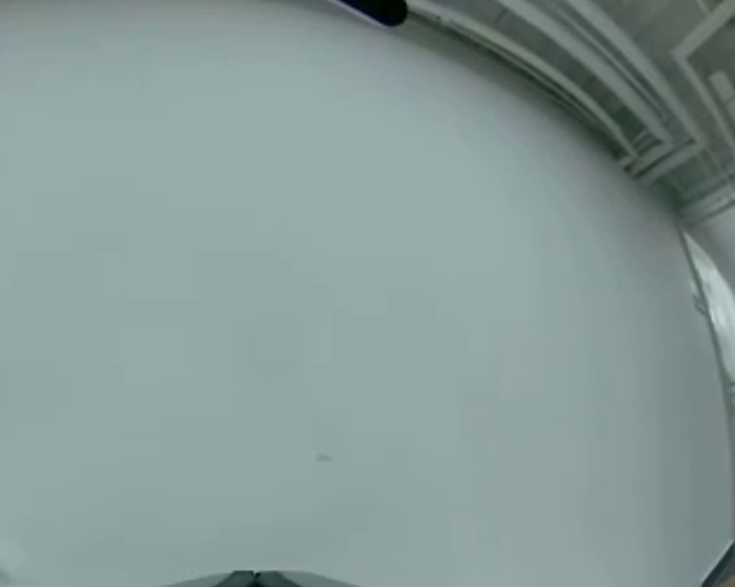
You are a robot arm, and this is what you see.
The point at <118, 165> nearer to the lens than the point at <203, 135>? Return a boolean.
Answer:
True
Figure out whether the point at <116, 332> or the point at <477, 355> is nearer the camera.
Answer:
The point at <116, 332> sits closer.
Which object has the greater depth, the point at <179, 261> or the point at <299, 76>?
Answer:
The point at <299, 76>, by depth.
